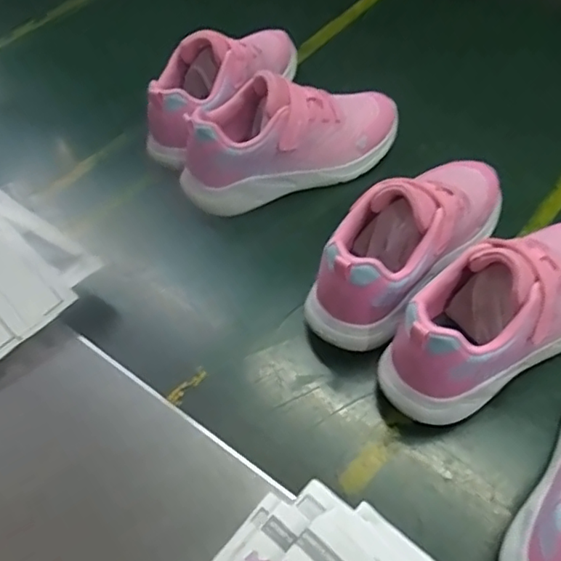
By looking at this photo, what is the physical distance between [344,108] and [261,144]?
0.109 metres

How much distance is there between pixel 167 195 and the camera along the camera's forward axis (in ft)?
1.884

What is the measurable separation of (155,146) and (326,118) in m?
0.178

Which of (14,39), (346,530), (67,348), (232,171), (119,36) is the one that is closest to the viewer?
(346,530)

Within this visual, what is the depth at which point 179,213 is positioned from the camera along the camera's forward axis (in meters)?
0.559

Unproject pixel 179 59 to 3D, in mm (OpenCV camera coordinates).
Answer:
(-102, -223, 582)

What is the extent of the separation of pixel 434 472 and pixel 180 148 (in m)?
0.384

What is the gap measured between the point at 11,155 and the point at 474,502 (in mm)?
923

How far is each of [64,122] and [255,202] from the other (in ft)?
1.891

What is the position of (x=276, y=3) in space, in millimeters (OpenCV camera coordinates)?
(-7, -475, 990)

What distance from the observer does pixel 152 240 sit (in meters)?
0.551

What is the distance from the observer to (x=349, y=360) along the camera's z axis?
1.523 ft

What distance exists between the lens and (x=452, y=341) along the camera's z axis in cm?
37.1

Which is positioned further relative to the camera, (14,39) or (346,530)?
(14,39)

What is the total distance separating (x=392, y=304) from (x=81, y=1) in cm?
68.0

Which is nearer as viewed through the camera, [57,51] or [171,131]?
[171,131]

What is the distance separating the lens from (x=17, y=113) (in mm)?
906

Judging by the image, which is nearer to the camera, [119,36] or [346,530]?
[346,530]

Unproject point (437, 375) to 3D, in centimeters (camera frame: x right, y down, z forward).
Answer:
(10.4, 6.3, 38.3)

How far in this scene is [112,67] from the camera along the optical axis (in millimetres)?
961

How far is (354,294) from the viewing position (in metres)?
0.422

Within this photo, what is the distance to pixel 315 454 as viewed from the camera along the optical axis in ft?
1.367

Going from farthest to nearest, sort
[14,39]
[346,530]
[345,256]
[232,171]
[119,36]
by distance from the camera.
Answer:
[119,36] > [14,39] > [232,171] > [345,256] > [346,530]
